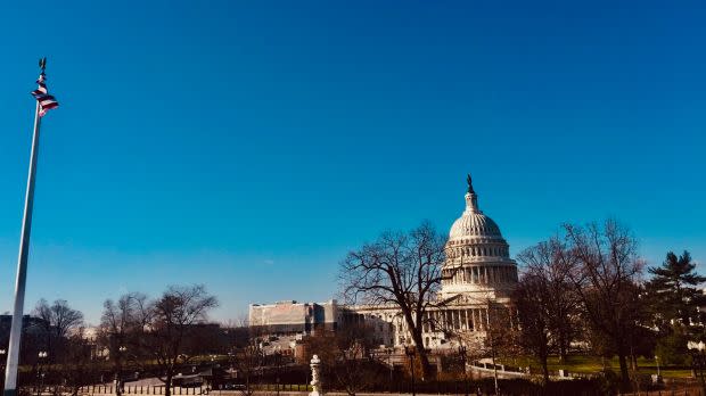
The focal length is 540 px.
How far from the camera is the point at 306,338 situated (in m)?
78.1

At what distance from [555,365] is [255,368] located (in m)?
31.7

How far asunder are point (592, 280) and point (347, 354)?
40.4m

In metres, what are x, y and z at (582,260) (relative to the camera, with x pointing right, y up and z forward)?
(16.66, -4.51, 39.47)

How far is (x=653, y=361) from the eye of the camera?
187 ft

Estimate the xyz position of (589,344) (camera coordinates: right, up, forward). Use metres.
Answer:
(26.34, -16.31, 60.59)

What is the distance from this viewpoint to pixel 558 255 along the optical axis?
45.4 meters

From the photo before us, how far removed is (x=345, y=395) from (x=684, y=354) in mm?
28363

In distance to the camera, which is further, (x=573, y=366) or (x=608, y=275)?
(x=573, y=366)

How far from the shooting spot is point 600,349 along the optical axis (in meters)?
48.7

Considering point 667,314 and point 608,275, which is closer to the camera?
point 608,275

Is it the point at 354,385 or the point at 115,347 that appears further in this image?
the point at 115,347

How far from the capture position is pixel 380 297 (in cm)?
4269

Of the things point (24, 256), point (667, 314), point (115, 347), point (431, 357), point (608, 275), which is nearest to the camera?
point (24, 256)

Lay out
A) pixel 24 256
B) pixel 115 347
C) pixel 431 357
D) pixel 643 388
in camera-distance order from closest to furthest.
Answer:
1. pixel 24 256
2. pixel 643 388
3. pixel 431 357
4. pixel 115 347

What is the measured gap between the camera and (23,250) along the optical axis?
58.0 feet

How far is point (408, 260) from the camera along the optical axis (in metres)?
41.7

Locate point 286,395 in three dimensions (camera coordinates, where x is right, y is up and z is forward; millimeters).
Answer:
(-4719, -13995, 38500)

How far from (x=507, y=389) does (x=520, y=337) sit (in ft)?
76.3

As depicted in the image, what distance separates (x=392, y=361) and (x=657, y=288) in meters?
34.1

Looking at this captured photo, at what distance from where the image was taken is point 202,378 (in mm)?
57000

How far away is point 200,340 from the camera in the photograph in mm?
75312

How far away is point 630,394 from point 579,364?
1085 inches
